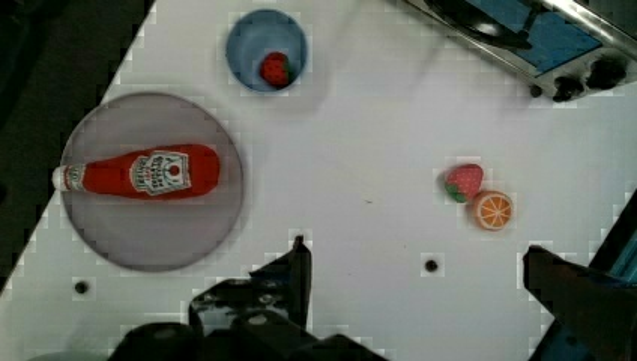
- Estimate the distance between the camera and point <301, 103>.
Options: 136 centimetres | 66 centimetres
- 66 centimetres
- At what distance from the camera does point <283, 342> appear?
Options: 4 centimetres | 2 centimetres | 9 centimetres
- 9 centimetres
- Depth-wise, point <472, 346> or point <562, 295>: which comes first?
Options: point <562, 295> | point <472, 346>
- point <562, 295>
